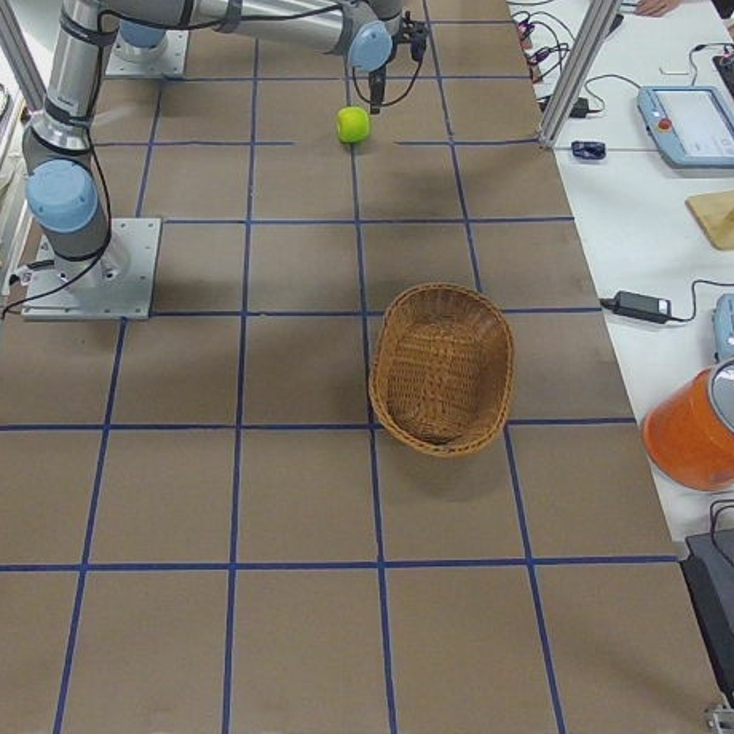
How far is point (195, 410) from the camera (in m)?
1.081
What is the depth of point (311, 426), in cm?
106.2
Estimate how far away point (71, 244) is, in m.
1.082
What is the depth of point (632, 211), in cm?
140.6
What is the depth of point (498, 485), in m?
1.005
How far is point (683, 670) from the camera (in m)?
0.868
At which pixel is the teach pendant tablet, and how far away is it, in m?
(690, 126), 1.515 m
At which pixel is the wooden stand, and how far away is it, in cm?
(728, 220), 137.3 cm
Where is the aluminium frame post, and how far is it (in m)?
(610, 0), 1.099 m
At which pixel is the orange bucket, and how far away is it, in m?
(728, 422), 0.919 m
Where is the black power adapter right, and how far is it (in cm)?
(627, 303), 125.3 cm
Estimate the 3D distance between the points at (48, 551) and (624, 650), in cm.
90.7
